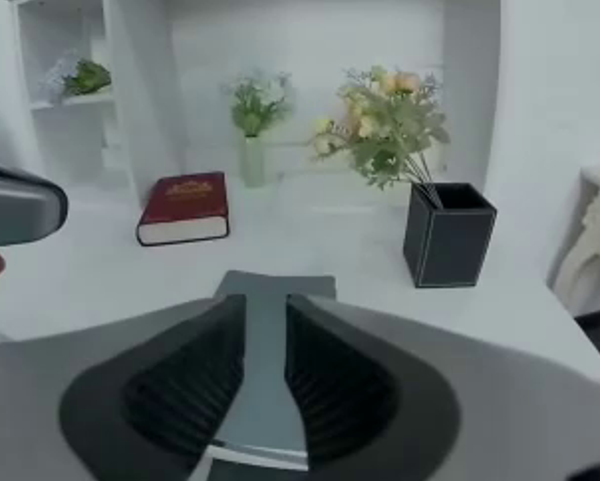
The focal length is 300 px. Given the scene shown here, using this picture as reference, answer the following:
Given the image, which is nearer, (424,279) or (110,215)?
(424,279)

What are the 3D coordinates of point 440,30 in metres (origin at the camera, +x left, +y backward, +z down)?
(-0.352, -0.568, -0.470)

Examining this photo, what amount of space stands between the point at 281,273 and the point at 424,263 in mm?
198

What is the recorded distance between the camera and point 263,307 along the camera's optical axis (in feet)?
1.244

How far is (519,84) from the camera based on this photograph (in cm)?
43.2

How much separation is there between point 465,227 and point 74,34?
3.160 ft

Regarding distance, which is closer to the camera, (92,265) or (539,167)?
(92,265)

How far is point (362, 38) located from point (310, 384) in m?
0.719

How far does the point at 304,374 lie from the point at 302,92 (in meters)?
0.689

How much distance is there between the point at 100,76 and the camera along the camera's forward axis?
1.640 ft

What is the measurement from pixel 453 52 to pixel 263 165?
514mm

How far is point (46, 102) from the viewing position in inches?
18.75

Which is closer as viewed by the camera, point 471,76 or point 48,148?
point 471,76

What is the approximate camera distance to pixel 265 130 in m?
0.629

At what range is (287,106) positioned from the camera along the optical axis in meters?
0.613

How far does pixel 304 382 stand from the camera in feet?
0.370

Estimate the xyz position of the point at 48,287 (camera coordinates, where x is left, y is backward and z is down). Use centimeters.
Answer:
(38.1, -38.8, 9.6)

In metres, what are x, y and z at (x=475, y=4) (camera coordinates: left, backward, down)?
(-0.352, -0.414, -0.413)

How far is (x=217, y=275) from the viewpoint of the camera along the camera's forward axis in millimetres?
447

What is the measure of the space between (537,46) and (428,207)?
40.4cm

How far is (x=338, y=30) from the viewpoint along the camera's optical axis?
58.3 centimetres
